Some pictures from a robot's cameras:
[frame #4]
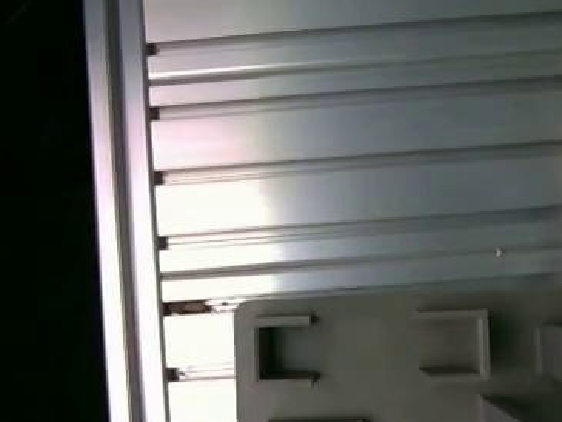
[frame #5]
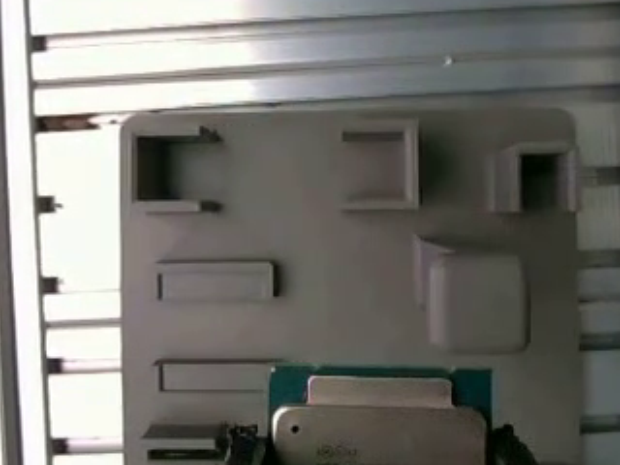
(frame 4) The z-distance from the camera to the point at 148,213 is 38 cm.
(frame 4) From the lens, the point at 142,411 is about 37 cm away.
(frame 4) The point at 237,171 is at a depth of 38 cm.
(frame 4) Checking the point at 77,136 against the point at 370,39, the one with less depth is the point at 370,39.
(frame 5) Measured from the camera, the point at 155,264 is 36 cm away.
